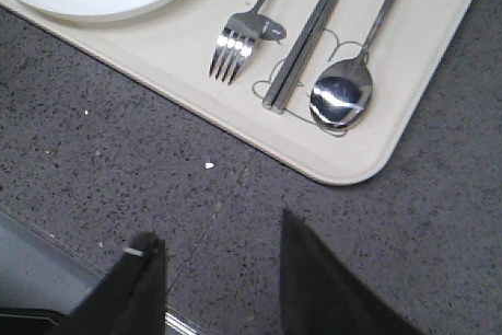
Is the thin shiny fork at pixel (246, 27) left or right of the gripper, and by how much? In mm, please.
right: 16 mm
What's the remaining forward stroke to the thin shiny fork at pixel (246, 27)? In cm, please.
26.4 cm
